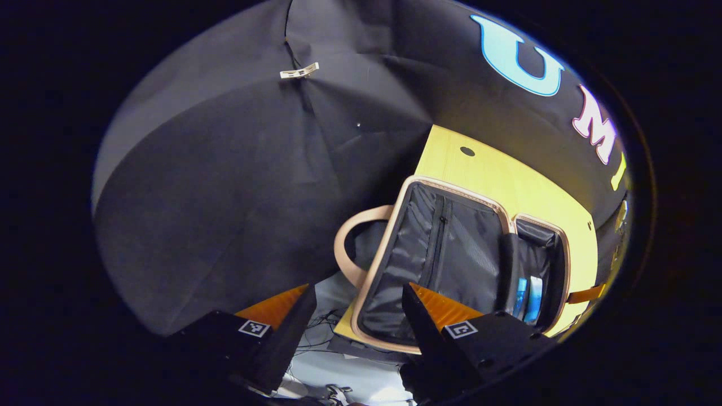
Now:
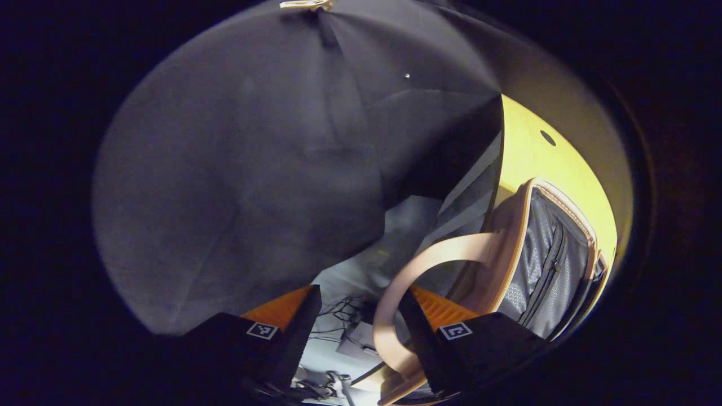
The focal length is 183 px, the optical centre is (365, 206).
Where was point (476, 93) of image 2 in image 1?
[412, 129]
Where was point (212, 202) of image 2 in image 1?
[232, 213]
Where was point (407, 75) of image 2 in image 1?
[358, 124]
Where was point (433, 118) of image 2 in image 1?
[380, 154]
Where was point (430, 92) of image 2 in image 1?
[375, 136]
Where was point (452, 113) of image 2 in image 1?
[395, 149]
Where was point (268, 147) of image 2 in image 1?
[273, 179]
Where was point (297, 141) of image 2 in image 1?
[290, 175]
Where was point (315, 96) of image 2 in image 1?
[301, 148]
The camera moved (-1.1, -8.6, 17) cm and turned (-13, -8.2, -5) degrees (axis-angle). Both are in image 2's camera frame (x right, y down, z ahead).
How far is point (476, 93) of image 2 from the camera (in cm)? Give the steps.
In image 1: (412, 129)
Lens distortion: too large to triangulate
Depth ≈ 32.9 cm
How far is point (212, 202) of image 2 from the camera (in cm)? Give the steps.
In image 1: (232, 213)
Lens distortion: too large to triangulate
Depth ≈ 22.7 cm
